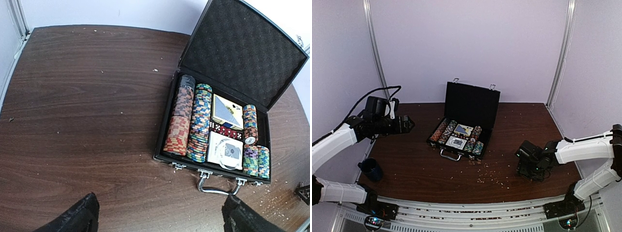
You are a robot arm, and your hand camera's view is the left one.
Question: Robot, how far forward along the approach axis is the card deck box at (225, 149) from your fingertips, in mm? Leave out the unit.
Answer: 197

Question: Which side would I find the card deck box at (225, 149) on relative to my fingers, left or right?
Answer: right

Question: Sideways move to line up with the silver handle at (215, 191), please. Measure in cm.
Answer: right 11.0

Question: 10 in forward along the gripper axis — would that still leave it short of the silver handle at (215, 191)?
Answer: No.

